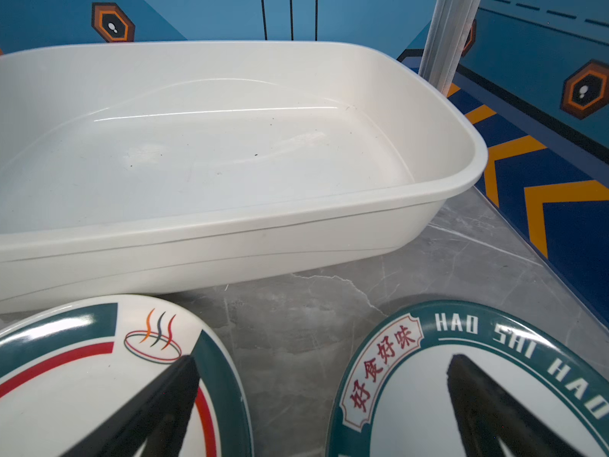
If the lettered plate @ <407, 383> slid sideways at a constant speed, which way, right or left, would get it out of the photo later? left
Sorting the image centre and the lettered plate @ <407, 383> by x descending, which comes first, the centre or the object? the object
